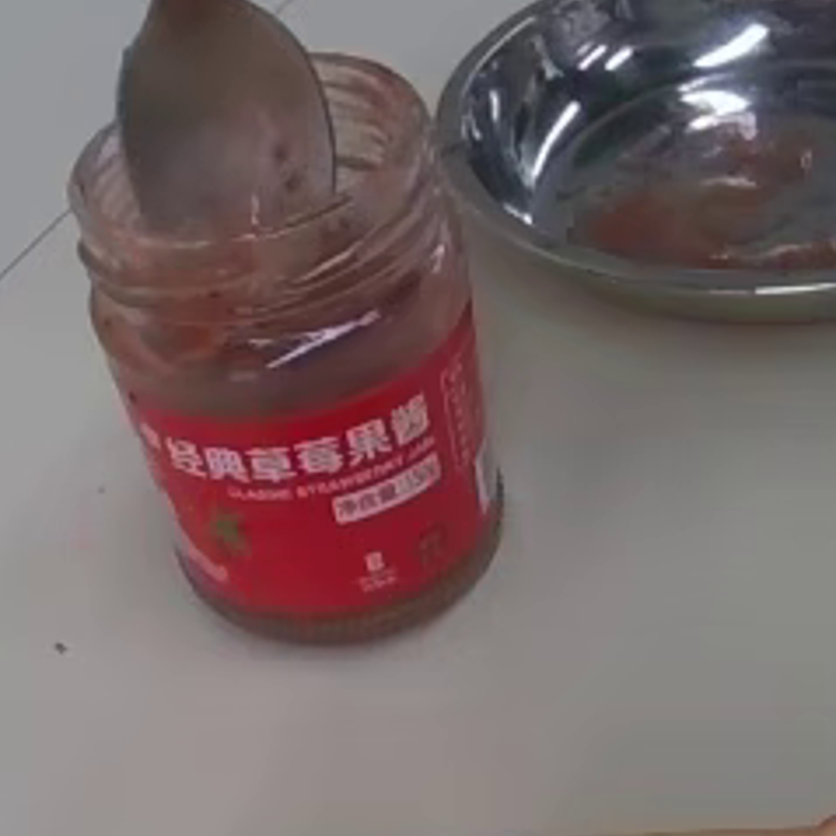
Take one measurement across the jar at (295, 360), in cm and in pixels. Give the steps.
True size ≈ 5.1 cm
Opposite edges: (127, 408), (471, 312)
Size in pixels = sqrt((471 - 127)^2 + (408 - 312)^2) = 357 px
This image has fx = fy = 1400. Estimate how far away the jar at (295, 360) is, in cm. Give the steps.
Depth = focal length * true size / size in pixels = 1400 * 5.1 / 357 = 20.0 cm
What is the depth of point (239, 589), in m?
0.22
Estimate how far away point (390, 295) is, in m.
0.19
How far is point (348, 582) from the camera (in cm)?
21.5
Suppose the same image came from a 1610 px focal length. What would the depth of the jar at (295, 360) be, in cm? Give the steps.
Depth = focal length * true size / size in pixels = 1610 * 5.1 / 357 = 23.0 cm
